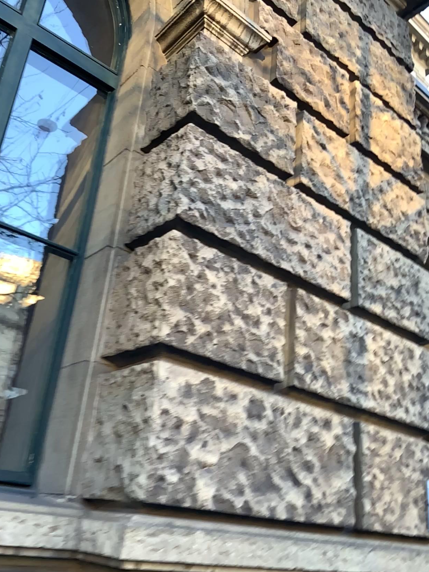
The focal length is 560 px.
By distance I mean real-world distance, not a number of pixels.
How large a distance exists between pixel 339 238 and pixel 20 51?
70.1 inches

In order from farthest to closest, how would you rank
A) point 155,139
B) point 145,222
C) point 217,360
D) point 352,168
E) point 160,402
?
point 352,168 > point 155,139 > point 145,222 > point 217,360 > point 160,402

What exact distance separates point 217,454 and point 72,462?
53 centimetres

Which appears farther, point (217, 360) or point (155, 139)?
point (155, 139)

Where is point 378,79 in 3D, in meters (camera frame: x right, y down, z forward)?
(1.07, -1.34, 3.61)

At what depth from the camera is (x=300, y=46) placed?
10.2 feet

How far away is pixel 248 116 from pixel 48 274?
5.28ft

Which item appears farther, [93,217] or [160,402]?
[93,217]

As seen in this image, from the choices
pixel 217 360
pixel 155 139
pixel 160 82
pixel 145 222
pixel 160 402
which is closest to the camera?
pixel 160 402

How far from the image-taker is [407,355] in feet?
9.71

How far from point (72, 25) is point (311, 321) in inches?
109

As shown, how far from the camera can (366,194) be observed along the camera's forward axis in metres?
3.15

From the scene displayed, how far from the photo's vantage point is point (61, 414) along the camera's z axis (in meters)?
2.12

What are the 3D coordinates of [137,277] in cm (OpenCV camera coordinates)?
(-30, -3, 215)

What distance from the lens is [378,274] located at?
3.02 meters

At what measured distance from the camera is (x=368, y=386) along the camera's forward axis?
8.81 feet

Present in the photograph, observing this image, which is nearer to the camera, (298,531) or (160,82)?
(298,531)

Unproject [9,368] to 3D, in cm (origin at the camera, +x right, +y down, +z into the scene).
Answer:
(-81, 32, 218)

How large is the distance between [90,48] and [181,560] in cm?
323

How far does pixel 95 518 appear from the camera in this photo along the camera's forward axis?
171cm

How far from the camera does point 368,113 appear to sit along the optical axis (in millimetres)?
3421

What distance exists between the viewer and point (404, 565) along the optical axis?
2.48 meters

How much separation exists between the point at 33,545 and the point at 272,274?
4.53 ft
